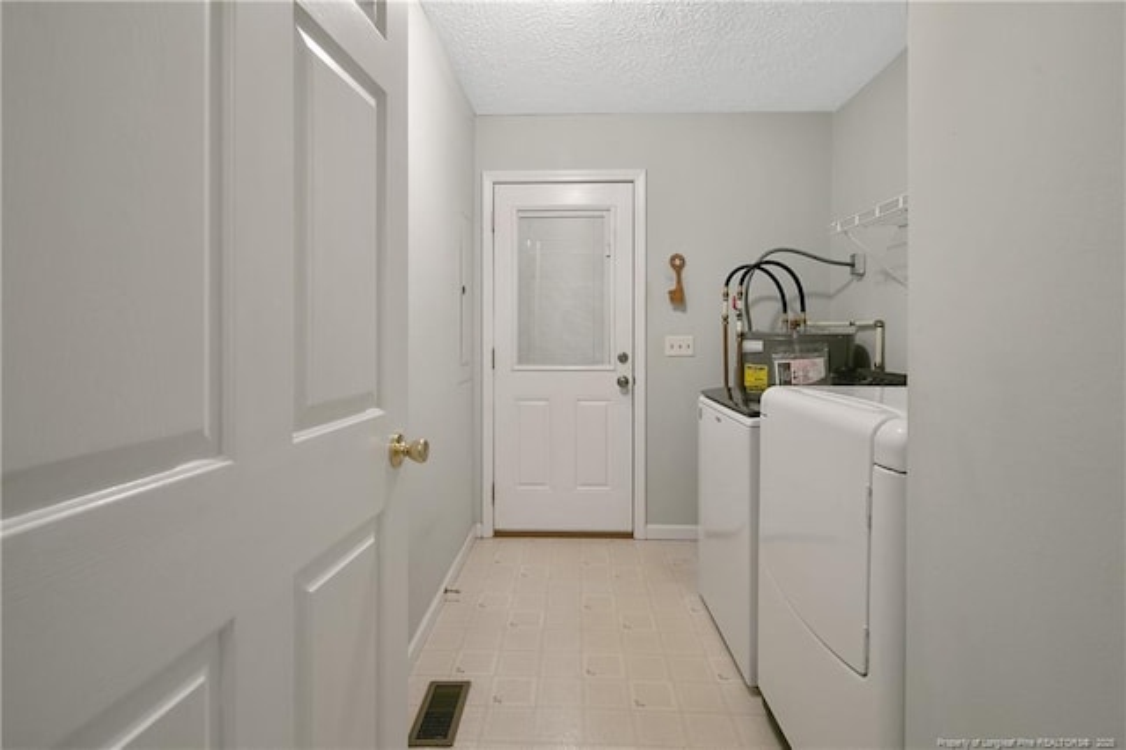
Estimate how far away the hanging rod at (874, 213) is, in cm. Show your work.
Edge pixels: (831, 224), (907, 213)
Physical span ≈ 31.8 cm
Span in the image = √((907 − 831)² + (224 − 213)²) = 77 px
Focal length ≈ 560 px
Depth = focal length × physical span / span in the image = 560 × 31.8 / 77 = 231.3 cm
